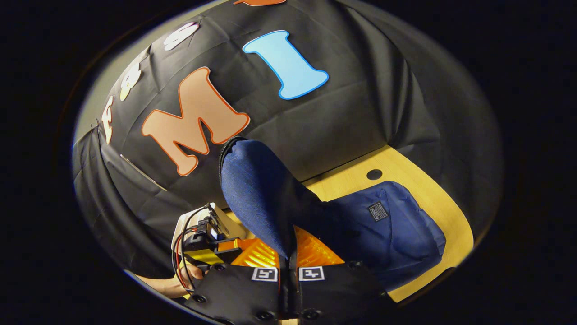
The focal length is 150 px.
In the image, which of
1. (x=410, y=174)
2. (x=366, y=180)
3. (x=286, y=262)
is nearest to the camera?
(x=286, y=262)

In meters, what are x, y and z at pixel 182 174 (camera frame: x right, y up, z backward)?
(-0.428, -0.035, -0.475)

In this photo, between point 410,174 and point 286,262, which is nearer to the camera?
point 286,262

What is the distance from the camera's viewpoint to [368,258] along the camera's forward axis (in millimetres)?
175

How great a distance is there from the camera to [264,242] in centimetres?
9.3

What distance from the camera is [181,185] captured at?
20.80 inches

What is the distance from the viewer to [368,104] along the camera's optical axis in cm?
37.6

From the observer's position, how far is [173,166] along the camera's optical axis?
0.45 meters

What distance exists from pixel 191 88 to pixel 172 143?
231 mm

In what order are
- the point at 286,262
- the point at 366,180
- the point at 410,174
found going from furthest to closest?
1. the point at 366,180
2. the point at 410,174
3. the point at 286,262

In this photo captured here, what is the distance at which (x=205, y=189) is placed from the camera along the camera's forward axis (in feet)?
1.78

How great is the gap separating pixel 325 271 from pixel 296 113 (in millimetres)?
409

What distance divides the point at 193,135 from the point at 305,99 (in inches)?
14.94

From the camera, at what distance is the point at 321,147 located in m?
0.45

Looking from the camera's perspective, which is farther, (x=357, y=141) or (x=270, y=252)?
(x=357, y=141)

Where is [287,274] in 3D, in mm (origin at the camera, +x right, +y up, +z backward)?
(0, -77, -68)

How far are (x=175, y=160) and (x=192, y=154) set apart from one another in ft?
0.33

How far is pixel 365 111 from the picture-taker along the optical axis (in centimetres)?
38.7

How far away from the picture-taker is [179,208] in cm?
65.6

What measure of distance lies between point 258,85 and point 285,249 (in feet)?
1.41

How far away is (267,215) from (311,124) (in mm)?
367

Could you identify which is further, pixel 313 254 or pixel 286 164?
pixel 286 164

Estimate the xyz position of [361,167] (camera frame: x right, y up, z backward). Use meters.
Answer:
(0.260, -0.003, -0.466)
